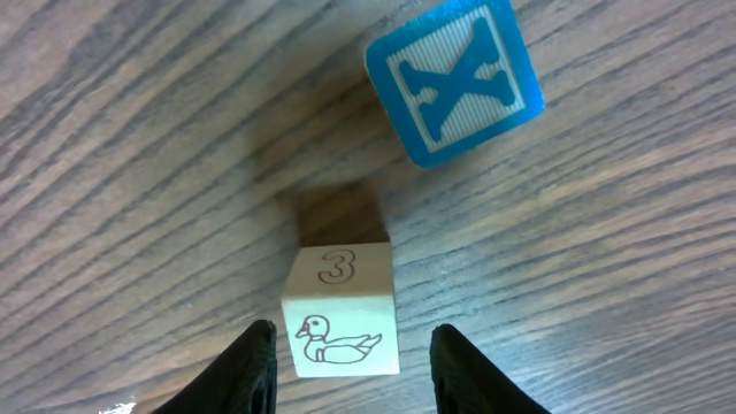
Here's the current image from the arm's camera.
Operator: Is the pale wooden cube seen at 338,306 under 7.3cm wide?
Robot: yes
Operator: If the robot picked up the pale wooden cube seen at 338,306, would it need to carry it left or right to reach the blue cube seen at 451,70?
Robot: right
Operator: For the pale wooden cube seen at 338,306 to reach the blue cube seen at 451,70, which vertical direction in the image does it need to move?
Robot: up
